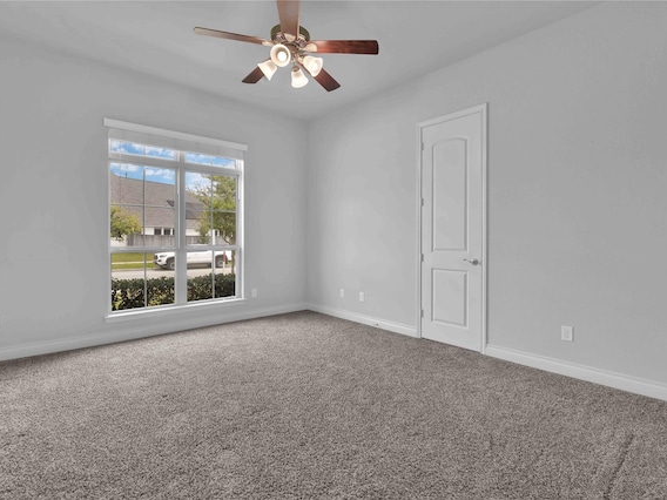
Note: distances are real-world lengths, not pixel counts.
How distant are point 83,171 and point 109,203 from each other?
0.38m

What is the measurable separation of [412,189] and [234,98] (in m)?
2.52

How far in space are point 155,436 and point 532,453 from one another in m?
1.98

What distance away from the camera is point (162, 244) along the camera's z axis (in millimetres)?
4367

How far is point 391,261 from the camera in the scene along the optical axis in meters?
4.40

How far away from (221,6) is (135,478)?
122 inches

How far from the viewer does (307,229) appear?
5653mm

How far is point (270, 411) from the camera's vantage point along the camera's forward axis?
7.72 feet

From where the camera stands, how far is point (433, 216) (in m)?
3.91

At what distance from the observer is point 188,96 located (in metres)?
4.41

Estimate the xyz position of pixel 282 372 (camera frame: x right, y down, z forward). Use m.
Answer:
(-0.41, 0.99, 3.03)

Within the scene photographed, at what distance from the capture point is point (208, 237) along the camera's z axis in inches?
188

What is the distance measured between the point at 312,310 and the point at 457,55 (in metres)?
3.71

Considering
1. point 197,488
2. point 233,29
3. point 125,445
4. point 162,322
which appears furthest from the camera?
point 162,322

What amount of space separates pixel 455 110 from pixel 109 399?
3.80m

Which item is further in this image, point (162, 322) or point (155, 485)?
point (162, 322)

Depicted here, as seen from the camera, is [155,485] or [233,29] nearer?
[155,485]

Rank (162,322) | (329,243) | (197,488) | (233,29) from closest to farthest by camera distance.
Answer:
(197,488), (233,29), (162,322), (329,243)

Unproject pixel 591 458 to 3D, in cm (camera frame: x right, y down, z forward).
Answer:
(128, 103, 180)

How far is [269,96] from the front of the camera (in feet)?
15.2

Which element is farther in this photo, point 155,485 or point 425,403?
point 425,403

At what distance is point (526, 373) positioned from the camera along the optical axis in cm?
297

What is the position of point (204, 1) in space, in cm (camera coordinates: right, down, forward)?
(-96, -186, 283)
